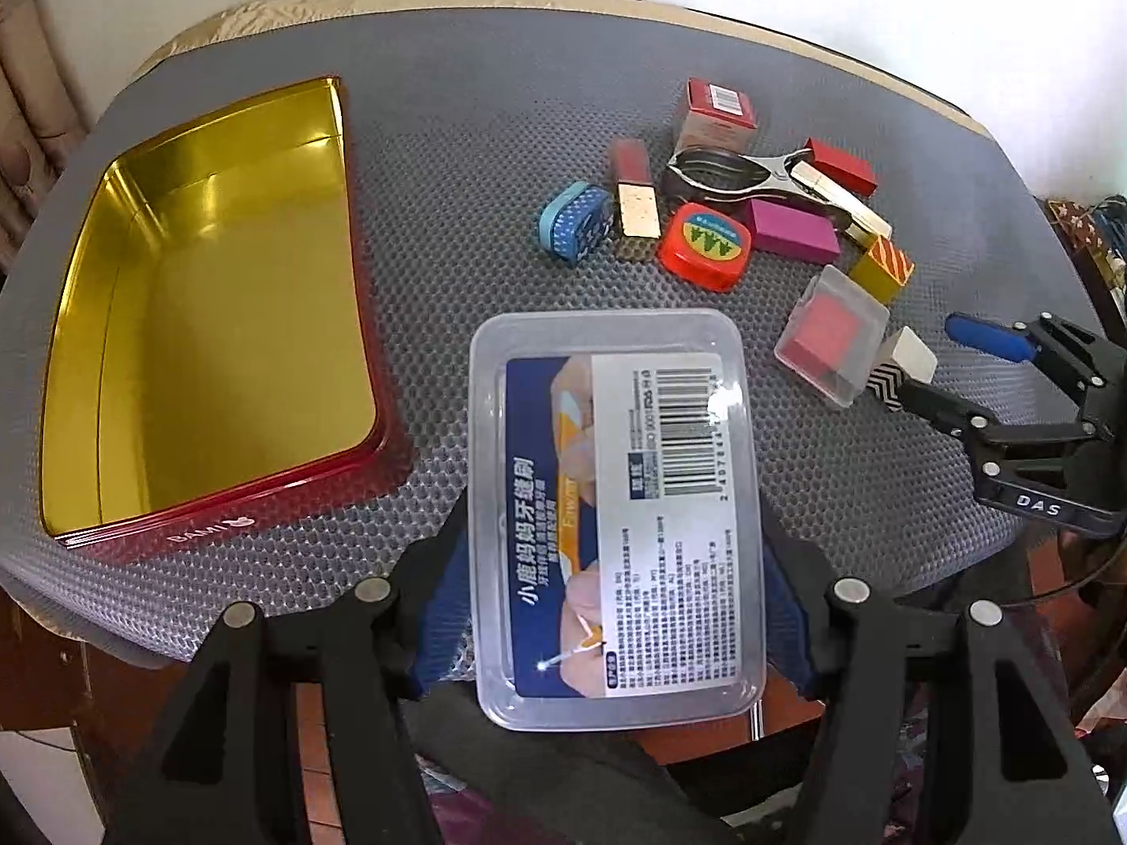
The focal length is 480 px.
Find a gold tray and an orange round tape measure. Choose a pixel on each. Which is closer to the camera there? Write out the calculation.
Gold tray: at (209, 379), depth ≈ 18.3 cm
Orange round tape measure: at (705, 248), depth ≈ 25.8 cm
Compare the depths: 18.3 < 25.8
Closer to the camera: gold tray
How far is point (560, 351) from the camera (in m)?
0.111
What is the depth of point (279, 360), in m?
0.196
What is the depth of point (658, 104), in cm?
34.8
